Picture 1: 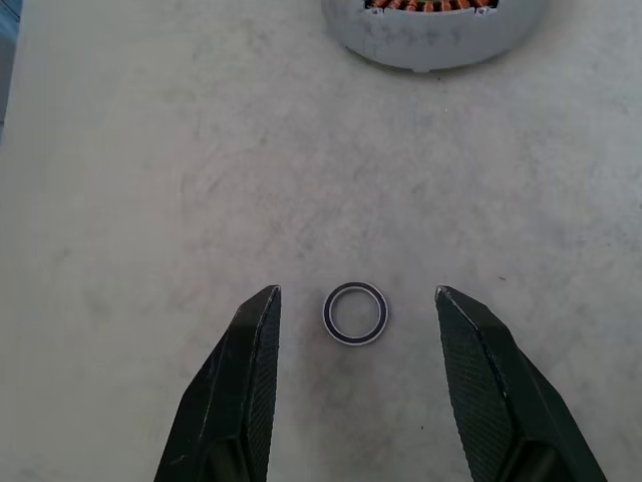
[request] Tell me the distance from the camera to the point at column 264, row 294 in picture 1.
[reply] The point at column 264, row 294 in picture 1 appears at a camera distance of 9.3 centimetres.
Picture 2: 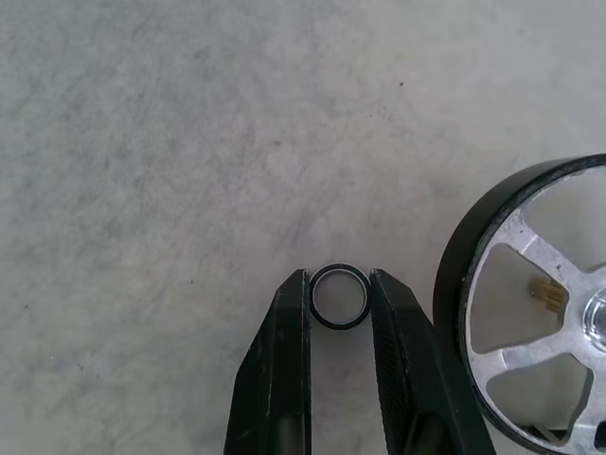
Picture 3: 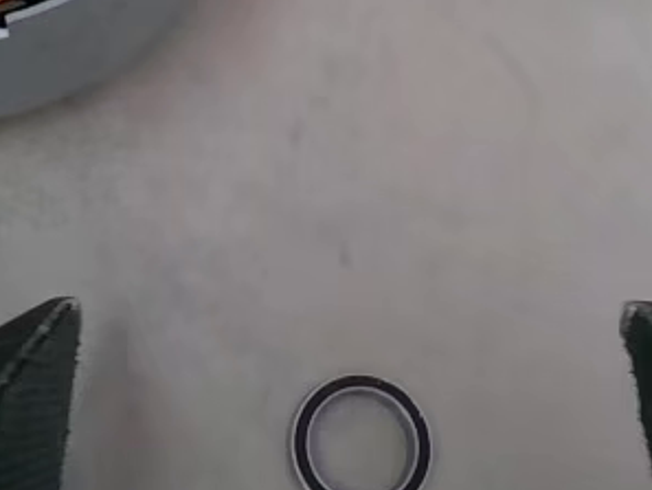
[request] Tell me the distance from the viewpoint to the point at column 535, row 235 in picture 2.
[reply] The range from the camera to the point at column 535, row 235 in picture 2 is 10.5 centimetres.
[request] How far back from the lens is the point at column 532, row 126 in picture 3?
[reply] The point at column 532, row 126 in picture 3 sits 14.8 centimetres from the camera.
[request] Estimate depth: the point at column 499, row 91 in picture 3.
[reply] The camera is separated from the point at column 499, row 91 in picture 3 by 14.8 centimetres.
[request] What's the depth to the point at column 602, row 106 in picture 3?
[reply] Seen from the camera, the point at column 602, row 106 in picture 3 lies at a depth of 15.2 centimetres.
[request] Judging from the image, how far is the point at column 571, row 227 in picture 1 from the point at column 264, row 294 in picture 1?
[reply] The distance separating the point at column 571, row 227 in picture 1 and the point at column 264, row 294 in picture 1 is roughly 9.8 centimetres.
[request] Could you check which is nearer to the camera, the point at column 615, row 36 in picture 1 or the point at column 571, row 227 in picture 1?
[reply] In the depth comparison of the point at column 615, row 36 in picture 1 and the point at column 571, row 227 in picture 1, the closer one is the point at column 571, row 227 in picture 1.
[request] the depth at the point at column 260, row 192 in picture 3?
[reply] The camera is separated from the point at column 260, row 192 in picture 3 by 13.2 centimetres.
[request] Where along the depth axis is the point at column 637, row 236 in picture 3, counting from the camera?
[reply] The point at column 637, row 236 in picture 3 is at a depth of 14.5 centimetres.
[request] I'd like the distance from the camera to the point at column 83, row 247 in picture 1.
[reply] The point at column 83, row 247 in picture 1 is at a depth of 15.1 centimetres.
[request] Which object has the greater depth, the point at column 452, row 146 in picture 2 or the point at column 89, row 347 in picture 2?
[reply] Of the point at column 452, row 146 in picture 2 and the point at column 89, row 347 in picture 2, the one sitting further away is the point at column 452, row 146 in picture 2.
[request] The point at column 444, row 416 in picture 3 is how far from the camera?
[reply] From the look of it, the point at column 444, row 416 in picture 3 is 12.7 centimetres from the camera.
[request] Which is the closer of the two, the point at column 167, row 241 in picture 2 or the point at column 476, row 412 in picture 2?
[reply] Of the point at column 167, row 241 in picture 2 and the point at column 476, row 412 in picture 2, the shallower in depth is the point at column 476, row 412 in picture 2.
